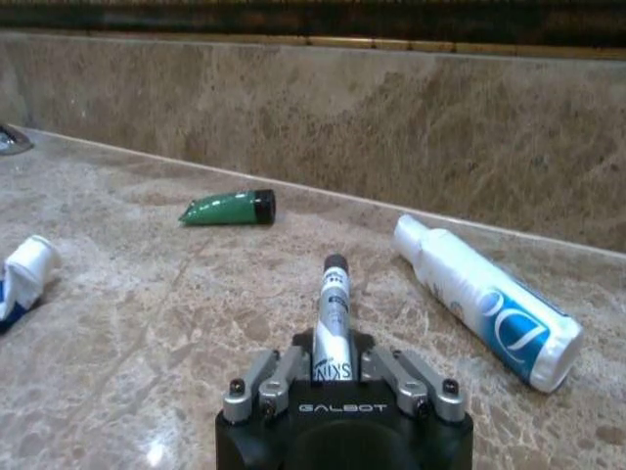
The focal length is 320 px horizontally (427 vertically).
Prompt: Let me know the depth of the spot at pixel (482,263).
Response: 22.4 cm, roughly.

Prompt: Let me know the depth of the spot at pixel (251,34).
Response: 36.1 cm, roughly.

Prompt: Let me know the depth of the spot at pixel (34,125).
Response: 58.0 cm, roughly.

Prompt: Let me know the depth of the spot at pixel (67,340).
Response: 23.2 cm, roughly.

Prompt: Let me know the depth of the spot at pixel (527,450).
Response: 17.2 cm, roughly.

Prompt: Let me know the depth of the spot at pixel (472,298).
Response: 21.7 cm, roughly.

